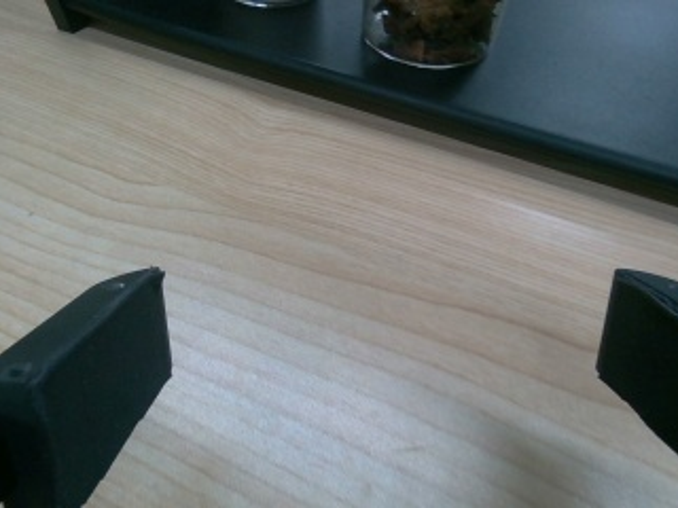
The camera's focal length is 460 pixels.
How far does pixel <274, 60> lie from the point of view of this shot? 20 centimeters
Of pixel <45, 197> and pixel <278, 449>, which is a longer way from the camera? pixel <45, 197>
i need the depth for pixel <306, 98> 20 centimeters
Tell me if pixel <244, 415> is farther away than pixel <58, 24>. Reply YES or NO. NO
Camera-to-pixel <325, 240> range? 15 centimeters
